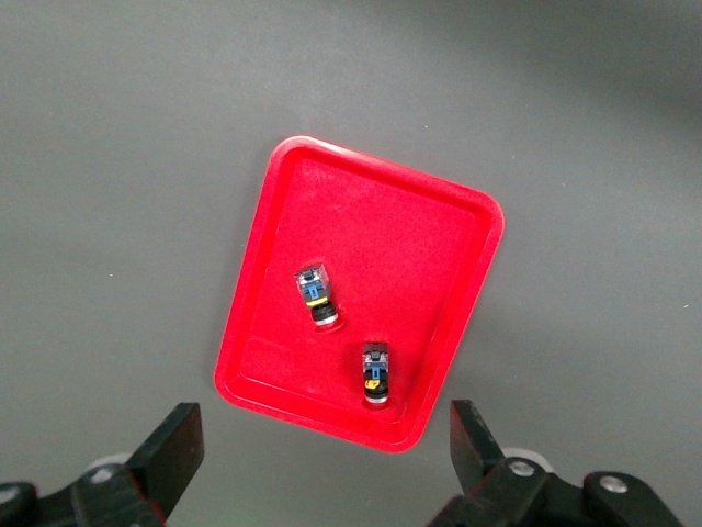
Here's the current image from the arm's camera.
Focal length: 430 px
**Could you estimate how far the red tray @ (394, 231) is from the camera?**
49.4 cm

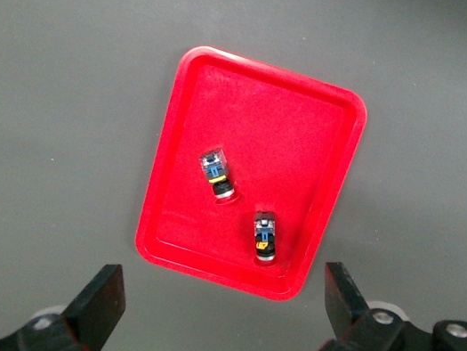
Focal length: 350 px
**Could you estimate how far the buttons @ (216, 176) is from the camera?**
48.1 cm

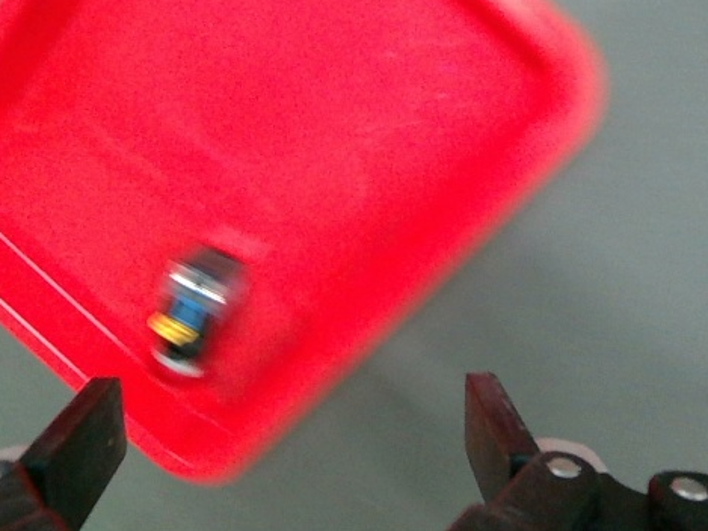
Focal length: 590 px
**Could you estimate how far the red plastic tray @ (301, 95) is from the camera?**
30.7 cm

